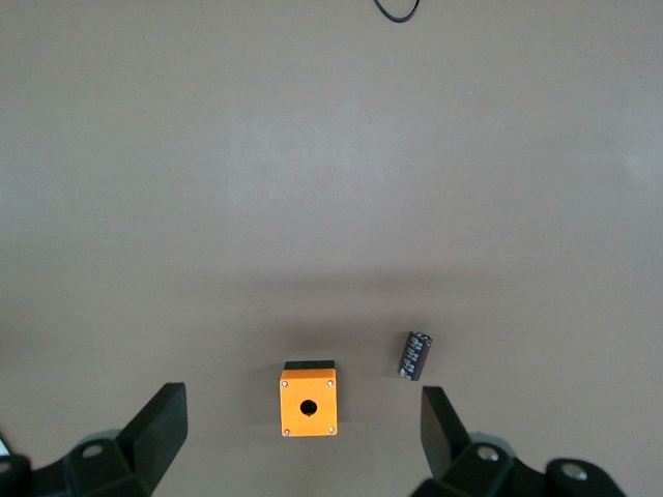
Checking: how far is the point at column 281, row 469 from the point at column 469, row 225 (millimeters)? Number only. 443
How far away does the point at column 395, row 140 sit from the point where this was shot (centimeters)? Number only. 53.2
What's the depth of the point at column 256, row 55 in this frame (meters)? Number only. 0.518
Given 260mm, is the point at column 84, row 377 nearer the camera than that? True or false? False
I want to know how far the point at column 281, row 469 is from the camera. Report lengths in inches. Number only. 22.9
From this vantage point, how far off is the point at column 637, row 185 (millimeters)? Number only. 542
